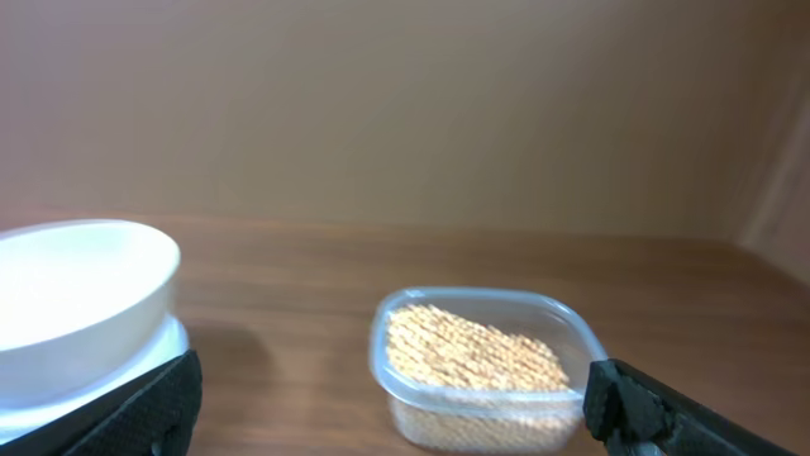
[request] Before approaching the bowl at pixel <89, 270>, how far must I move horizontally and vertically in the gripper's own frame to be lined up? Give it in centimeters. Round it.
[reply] left by 27 cm and down by 11 cm
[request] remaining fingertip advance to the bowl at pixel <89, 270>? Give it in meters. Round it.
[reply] around 0.23 m
